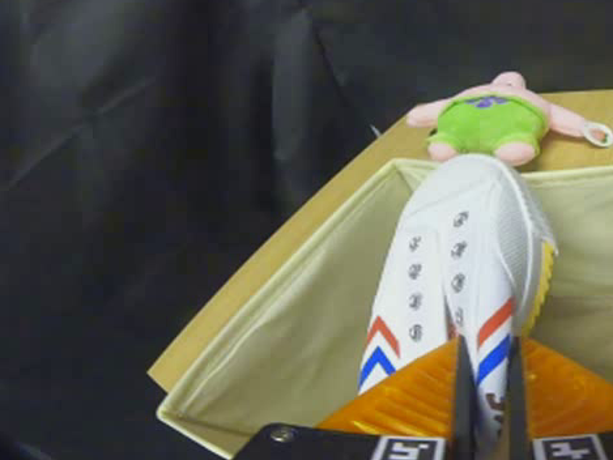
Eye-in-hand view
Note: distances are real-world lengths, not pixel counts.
Q1. Say how far the point at (x=516, y=152) is from the point at (x=511, y=9).
A1. roughly 0.343 metres

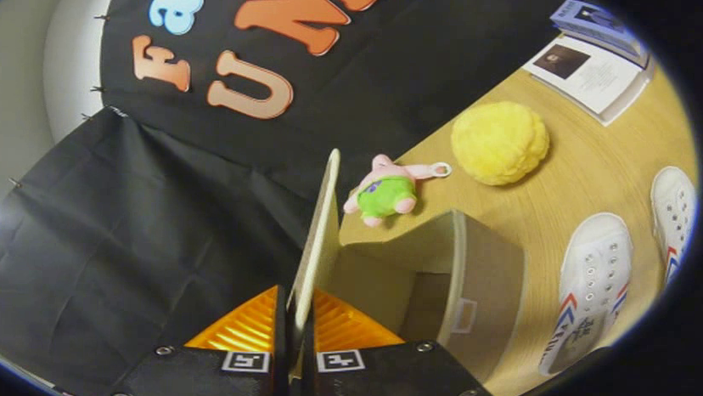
Q2. Say how far the point at (x=171, y=142) is from the point at (x=315, y=93).
A2. roughly 0.577 metres

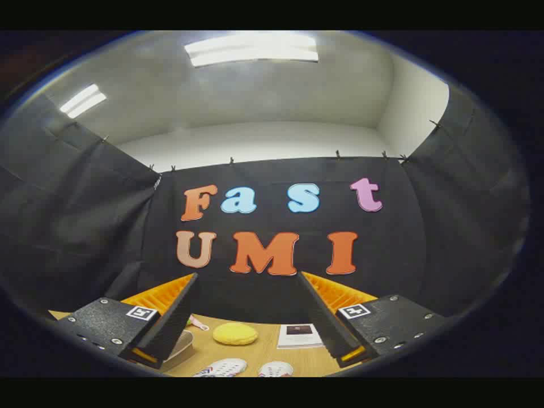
Q3. Say how far the point at (x=340, y=326) is from the point at (x=373, y=241).
A3. roughly 0.836 metres

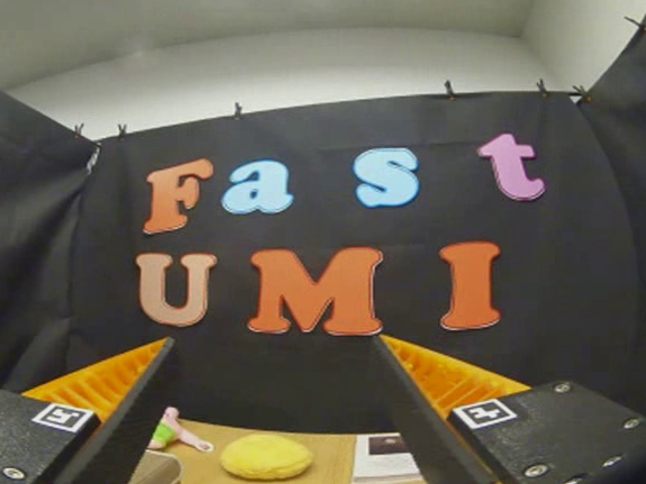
Q4. Say how far the point at (x=14, y=371) is from the point at (x=478, y=277).
A4. roughly 1.264 metres

